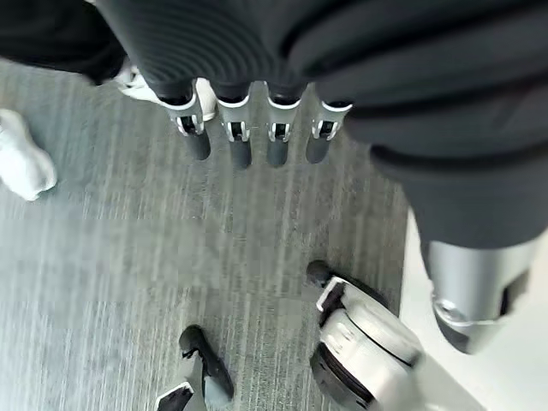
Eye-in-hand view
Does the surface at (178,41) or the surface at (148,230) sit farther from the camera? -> surface at (148,230)
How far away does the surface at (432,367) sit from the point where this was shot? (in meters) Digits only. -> 0.24
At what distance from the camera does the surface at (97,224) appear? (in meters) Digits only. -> 0.66
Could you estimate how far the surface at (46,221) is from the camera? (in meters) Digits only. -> 0.68
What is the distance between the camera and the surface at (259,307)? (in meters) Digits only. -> 0.63
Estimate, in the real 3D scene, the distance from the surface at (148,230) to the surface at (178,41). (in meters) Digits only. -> 0.66
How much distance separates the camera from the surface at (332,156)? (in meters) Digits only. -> 0.61
